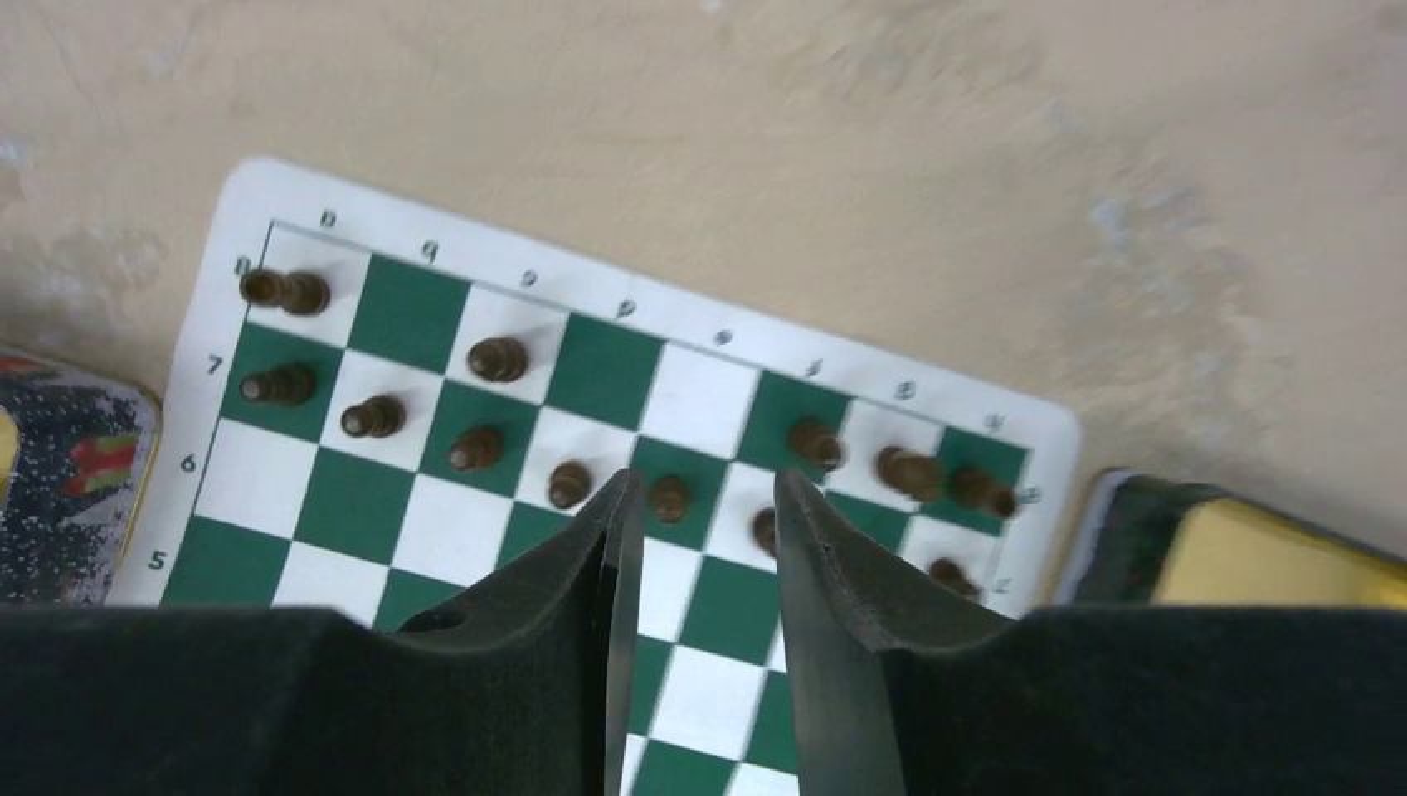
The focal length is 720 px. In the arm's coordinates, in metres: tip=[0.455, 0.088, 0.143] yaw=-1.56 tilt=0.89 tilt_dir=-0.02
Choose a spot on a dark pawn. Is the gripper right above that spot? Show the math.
Dark pawn: at (286, 385)
Where the gripper would land: (699, 446)
Error right in the image ≈ -0.144 m
Error up in the image ≈ 0.023 m
Image right, in the arm's axes = (cos(yaw), sin(yaw)) = (cos(-1.56), sin(-1.56)) = (0.011, -1.000)
Image up, in the arm's axes = (-sin(yaw), cos(yaw)) = (1.000, 0.011)
Move = error right × image right + error up × image up = -0.144 × (0.011, -1.000) + 0.023 × (1.000, 0.011) = (0.021, 0.144) m
Goal = tip + move = (0.455, 0.088) + (0.021, 0.144) = (0.476, 0.232) m
Length of the move = √(0.021² + 0.144²) = 0.146 m
Lined up (within 0.02 m)? 0.146 ≥ 0.02, so no
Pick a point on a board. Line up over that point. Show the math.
Board: at (301, 514)
Where the gripper would land: (699, 446)
Error right in the image ≈ -0.147 m
Error up in the image ≈ -0.024 m
Image right, in the arm's axes = (cos(yaw), sin(yaw)) = (cos(-1.56), sin(-1.56)) = (0.011, -1.000)
Image up, in the arm's axes = (-sin(yaw), cos(yaw)) = (1.000, 0.011)
Move = error right × image right + error up × image up = -0.147 × (0.011, -1.000) + (-0.024) × (1.000, 0.011) = (-0.026, 0.147) m
Goal = tip + move = (0.455, 0.088) + (-0.026, 0.147) = (0.429, 0.235) m
Length of the move = √((-0.026)² + 0.147²) = 0.149 m
Already lined up (within 0.02 m)? 0.149 ≥ 0.02, so no
